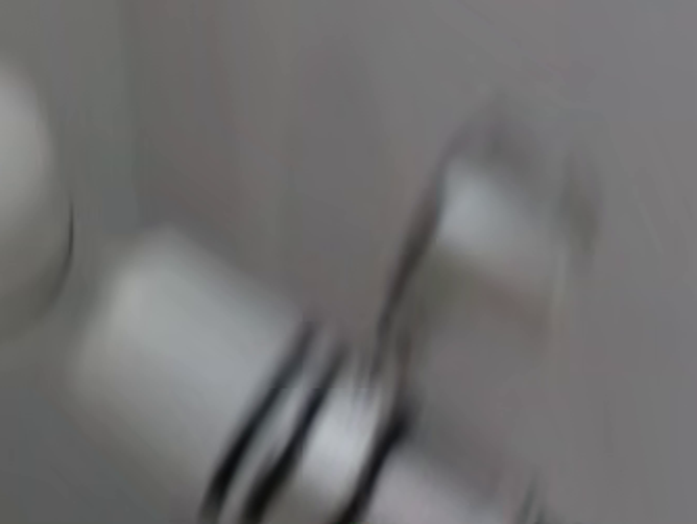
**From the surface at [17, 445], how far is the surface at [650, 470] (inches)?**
29.3 inches

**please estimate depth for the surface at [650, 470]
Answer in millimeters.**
678 millimeters

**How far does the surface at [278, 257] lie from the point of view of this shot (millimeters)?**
1018 millimeters

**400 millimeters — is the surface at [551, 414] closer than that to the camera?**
No

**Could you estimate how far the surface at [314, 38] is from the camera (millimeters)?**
904 millimeters

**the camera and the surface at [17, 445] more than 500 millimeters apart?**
Yes

